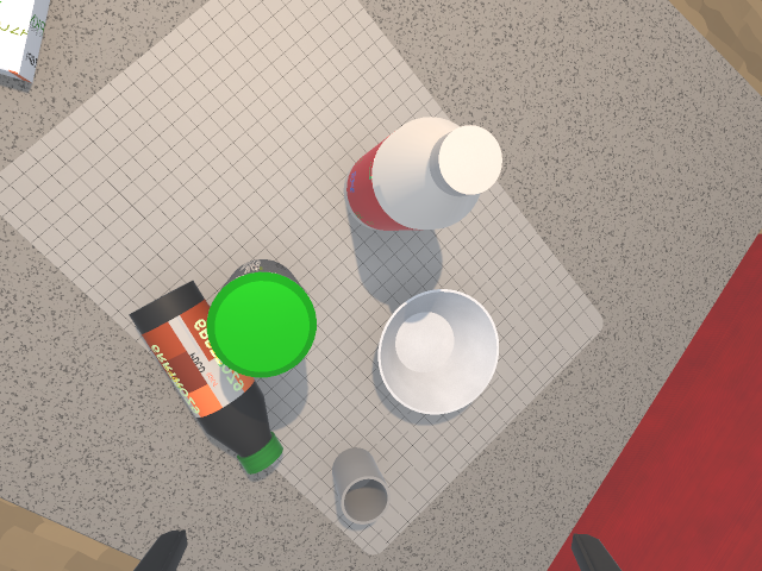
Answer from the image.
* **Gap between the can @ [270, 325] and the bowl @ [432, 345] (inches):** 2.3 in
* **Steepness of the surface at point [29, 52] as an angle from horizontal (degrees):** 89 deg
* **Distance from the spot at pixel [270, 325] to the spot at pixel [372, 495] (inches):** 8.1 in
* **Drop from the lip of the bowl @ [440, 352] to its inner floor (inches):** 1.4 in
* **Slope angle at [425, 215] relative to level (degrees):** 64 deg
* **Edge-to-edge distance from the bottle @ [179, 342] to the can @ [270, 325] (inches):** 0.3 in
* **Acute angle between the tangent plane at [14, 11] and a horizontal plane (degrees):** 0 deg
